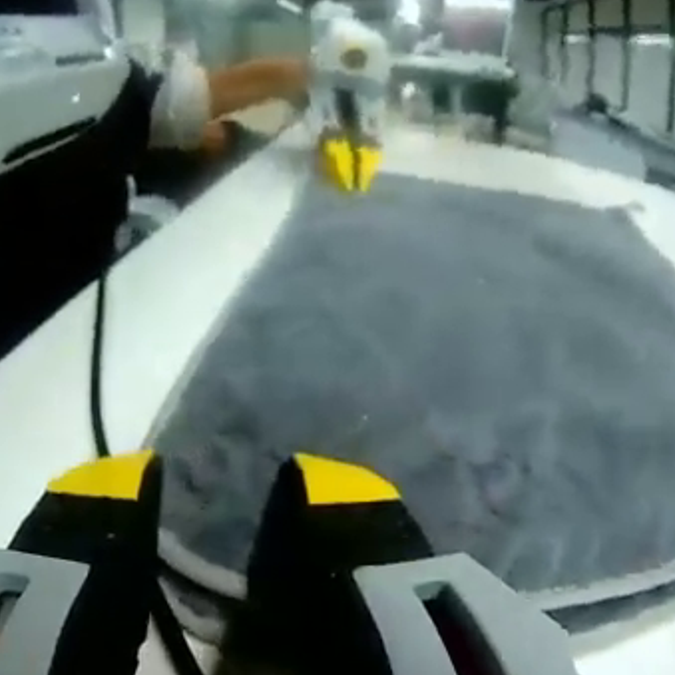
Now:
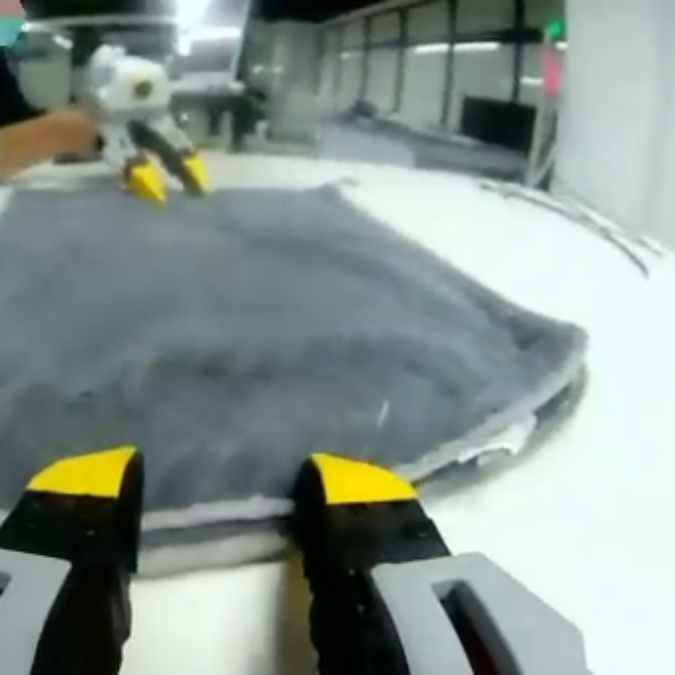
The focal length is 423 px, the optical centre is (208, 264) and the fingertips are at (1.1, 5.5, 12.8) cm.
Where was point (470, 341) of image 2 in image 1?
out of view
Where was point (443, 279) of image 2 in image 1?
out of view
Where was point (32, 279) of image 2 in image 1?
[369, 293]
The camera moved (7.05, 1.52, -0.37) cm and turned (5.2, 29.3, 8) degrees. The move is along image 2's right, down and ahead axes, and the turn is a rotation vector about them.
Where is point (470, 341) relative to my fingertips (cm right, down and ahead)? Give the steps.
In image 1: out of view, so can't triangulate
Depth by eye ≈ 17.0 cm
Right of the camera ≈ 12.4 cm
Down from the camera ≈ 3.7 cm
From the fingertips = (right, down, depth) − fingertips = (12.4, 3.7, 17.0) − (1.1, 5.5, 12.8) = (11.3, -1.8, 4.2) cm
Would the fingertips close on that exact spot? no
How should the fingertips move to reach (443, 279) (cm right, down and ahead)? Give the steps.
In image 1: out of view, so can't triangulate
Depth by eye ≈ 23.3 cm
Right of the camera ≈ 14.5 cm
Down from the camera ≈ 1.0 cm
From the fingertips = (right, down, depth) − fingertips = (14.5, 1.0, 23.3) − (1.1, 5.5, 12.8) = (13.4, -4.5, 10.5) cm
Would the fingertips close on that exact spot? no
